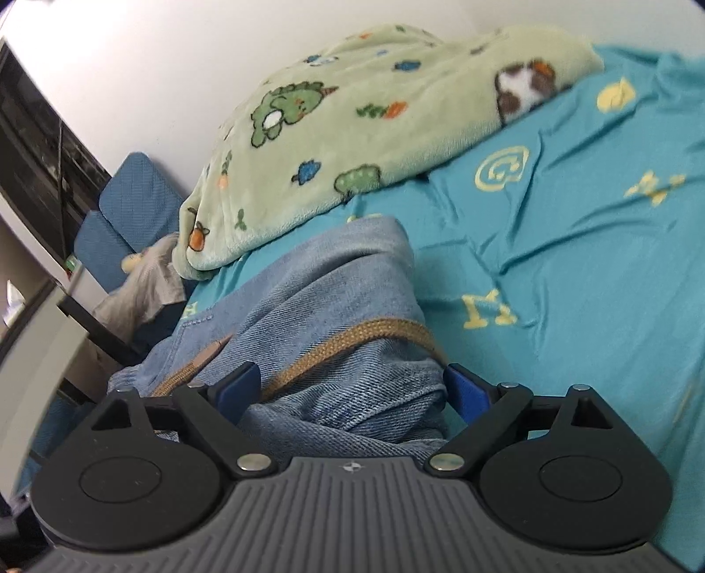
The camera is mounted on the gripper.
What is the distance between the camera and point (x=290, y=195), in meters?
0.488 meters.
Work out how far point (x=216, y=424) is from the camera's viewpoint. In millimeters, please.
70 millimeters.
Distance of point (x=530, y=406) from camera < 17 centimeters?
Yes.
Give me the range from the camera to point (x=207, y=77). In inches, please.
34.0 inches.
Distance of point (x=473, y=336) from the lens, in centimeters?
19.6 centimeters.
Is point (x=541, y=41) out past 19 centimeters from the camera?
Yes.
